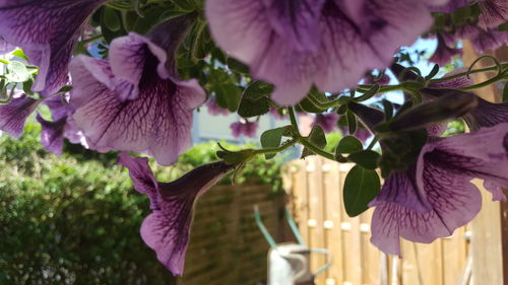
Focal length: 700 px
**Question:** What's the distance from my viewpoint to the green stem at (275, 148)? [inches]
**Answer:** Approximately 15.8 inches.

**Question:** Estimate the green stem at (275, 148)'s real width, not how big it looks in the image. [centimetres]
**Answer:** Approximately 0.3 centimetres.

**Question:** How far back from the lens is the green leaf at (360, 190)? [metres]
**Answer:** Approximately 0.358 metres.

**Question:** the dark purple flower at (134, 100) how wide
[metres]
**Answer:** Approximately 0.065 metres.

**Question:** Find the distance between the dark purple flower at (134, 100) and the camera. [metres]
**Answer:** Approximately 0.329 metres.

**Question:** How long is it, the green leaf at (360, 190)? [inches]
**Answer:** Approximately 1.0 inches.

